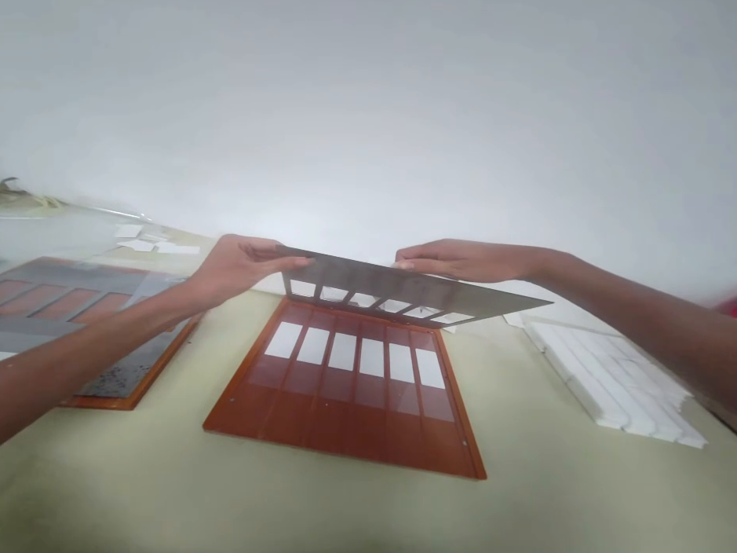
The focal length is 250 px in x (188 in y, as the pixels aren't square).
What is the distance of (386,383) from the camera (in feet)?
1.158

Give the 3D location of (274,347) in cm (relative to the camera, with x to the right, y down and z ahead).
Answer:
(-13.8, 13.7, 34.8)

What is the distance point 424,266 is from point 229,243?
0.639 ft

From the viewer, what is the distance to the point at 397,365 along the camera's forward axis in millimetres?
388

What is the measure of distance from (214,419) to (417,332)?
0.341 metres

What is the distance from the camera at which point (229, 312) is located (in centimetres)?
39.7

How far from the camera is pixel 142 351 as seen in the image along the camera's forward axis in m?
0.285

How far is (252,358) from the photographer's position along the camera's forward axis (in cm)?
32.2

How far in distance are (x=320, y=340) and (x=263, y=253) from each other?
21.1 cm

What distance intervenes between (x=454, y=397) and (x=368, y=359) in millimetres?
134

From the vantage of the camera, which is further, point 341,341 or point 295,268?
point 341,341

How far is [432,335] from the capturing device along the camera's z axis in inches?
18.68

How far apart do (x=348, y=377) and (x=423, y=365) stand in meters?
0.128

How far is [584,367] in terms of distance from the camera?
0.501 meters

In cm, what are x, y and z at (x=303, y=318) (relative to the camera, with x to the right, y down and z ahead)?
(-11.2, 9.5, 41.6)

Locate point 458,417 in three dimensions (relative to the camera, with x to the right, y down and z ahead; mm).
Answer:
(114, 241, 339)

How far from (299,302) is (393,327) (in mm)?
182

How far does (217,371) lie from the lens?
0.294m

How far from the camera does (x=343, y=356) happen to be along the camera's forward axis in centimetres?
37.0
